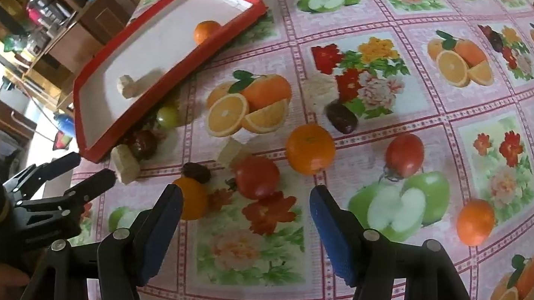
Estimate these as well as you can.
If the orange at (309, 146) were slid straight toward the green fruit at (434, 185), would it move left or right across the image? right
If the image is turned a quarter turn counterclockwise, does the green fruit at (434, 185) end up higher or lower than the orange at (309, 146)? higher
